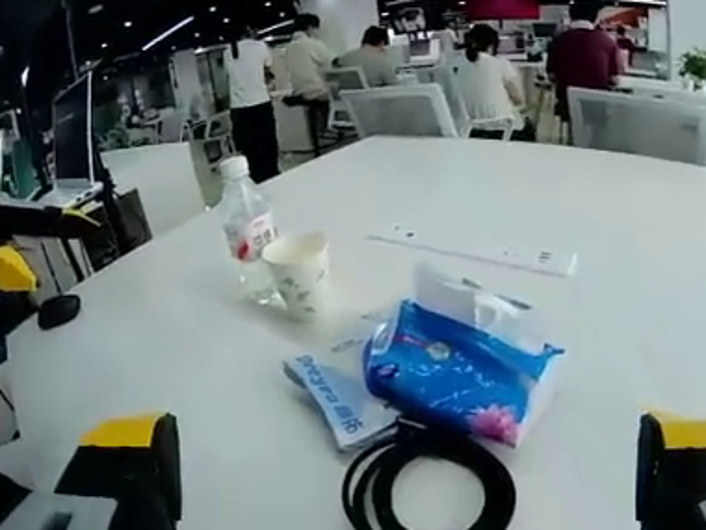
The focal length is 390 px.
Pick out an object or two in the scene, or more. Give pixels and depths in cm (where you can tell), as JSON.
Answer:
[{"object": "coiled cable", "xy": [430, 495]}, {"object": "white power strip", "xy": [480, 251], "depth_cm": 51.1}]

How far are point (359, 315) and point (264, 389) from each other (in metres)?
0.14

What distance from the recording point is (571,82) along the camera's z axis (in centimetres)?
204.5

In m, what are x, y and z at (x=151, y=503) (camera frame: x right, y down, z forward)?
(-0.046, 0.052, 0.066)

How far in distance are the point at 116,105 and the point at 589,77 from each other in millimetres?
5831

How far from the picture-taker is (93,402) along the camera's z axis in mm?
366

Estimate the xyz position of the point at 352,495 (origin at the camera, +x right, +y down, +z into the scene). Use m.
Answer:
(-0.005, 0.166, 0.249)

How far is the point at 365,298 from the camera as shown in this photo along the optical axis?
1.535 ft

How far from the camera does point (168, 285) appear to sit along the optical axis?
58.5 centimetres

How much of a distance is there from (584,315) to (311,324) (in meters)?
0.30

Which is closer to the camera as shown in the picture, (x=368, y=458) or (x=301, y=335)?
(x=368, y=458)

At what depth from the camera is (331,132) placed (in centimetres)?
358.7

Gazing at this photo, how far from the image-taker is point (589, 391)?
280 millimetres

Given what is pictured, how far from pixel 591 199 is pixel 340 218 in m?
0.45

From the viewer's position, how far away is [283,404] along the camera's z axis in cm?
34.3

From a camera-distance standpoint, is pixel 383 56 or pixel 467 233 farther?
pixel 383 56

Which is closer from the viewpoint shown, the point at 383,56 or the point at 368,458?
the point at 368,458

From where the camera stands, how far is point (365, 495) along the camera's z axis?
0.812 feet
